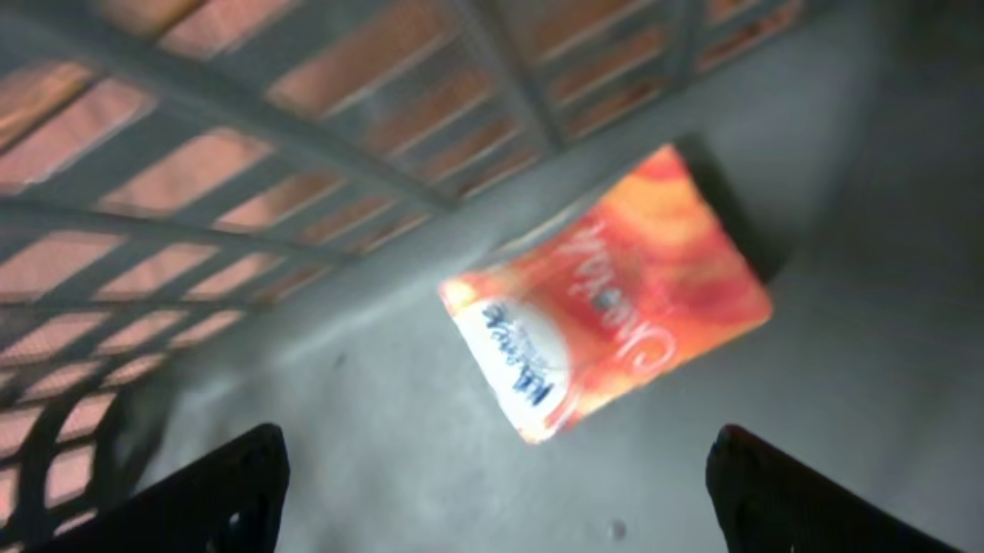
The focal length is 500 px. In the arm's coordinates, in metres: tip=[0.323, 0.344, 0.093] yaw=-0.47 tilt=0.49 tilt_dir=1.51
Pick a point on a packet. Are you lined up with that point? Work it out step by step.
Packet: pixel (586, 315)
Where the gripper would land: (523, 399)
Gap right in the image: about 0.017 m
Gap up in the image: about 0.023 m
Image right, in the arm's axes = (cos(yaw), sin(yaw)) = (cos(-0.47), sin(-0.47)) = (0.892, -0.453)
Image up, in the arm's axes = (-sin(yaw), cos(yaw)) = (0.453, 0.892)
Move = gap right * image right + gap up * image up = 0.017 * (0.892, -0.453) + 0.023 * (0.453, 0.892) = (0.026, 0.013) m
New position = tip + move = (0.323, 0.344) + (0.026, 0.013) = (0.349, 0.357) m
Length of the move = sqrt(0.026^2 + 0.013^2) = 0.029 m
Lined up (within 0.02 m)? 0.029 >= 0.02, so no
